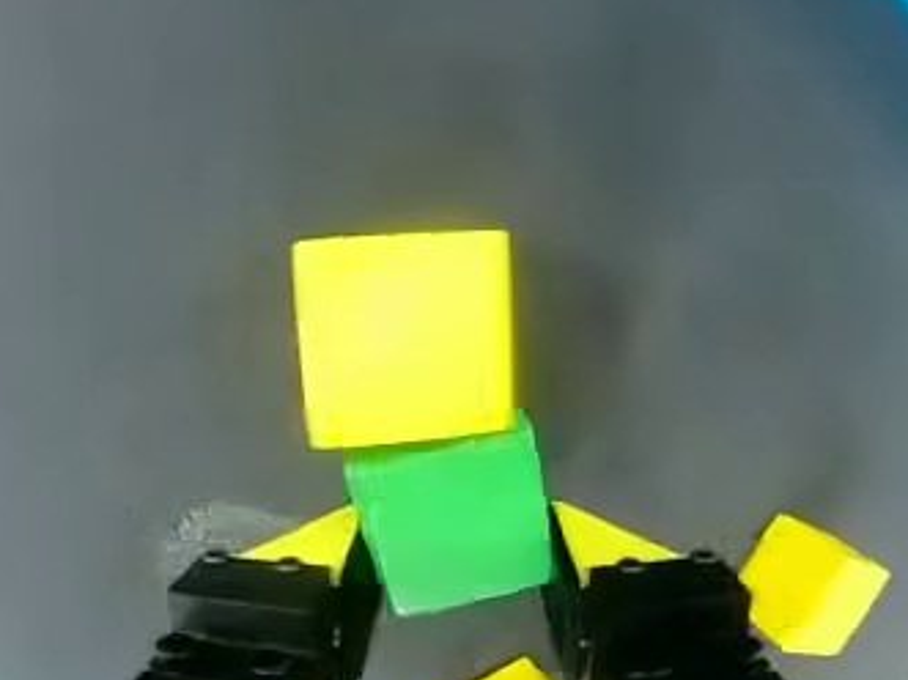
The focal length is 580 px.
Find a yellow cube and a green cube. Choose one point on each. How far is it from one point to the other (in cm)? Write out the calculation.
Yellow cube: pixel (404, 313), depth ≈ 8.0 cm
Green cube: pixel (454, 511), depth ≈ 8.7 cm
Gap in the image plane ≈ 3.2 cm
Depth gap = 8.7 − 8.0 = 0.7 cm
Distance = √(gap in the image plane² + depth gap²) = √(3.2² + 0.7²) = 3.3 cm
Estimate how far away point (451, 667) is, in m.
0.118
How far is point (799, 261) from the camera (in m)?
0.123
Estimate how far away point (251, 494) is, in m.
0.104
